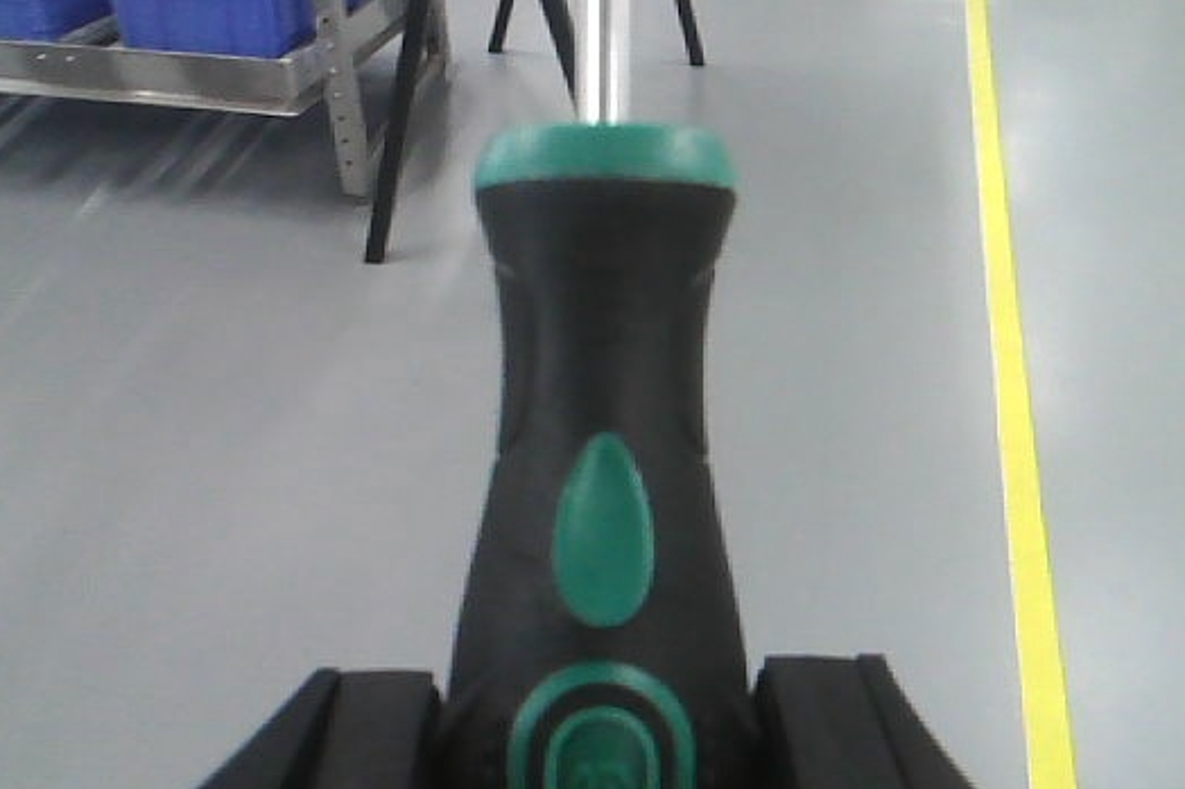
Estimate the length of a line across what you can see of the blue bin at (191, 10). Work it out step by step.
Physical size ≈ 34.5 cm
Endpoints: (116, 10), (313, 10)
Size in pixels = 313 − 116 = 197 px
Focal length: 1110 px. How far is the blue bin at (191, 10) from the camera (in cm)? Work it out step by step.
Distance = focal length × physical size ÷ size in pixels = 1110 × 34.5 ÷ 197 = 194.4 cm
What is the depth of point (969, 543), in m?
1.614
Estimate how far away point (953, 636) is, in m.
1.491
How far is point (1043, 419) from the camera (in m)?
1.822
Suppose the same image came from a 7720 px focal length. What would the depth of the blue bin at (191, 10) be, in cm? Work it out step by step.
Distance = focal length × physical size ÷ size in pixels = 7720 × 34.5 ÷ 197 = 1352.0 cm
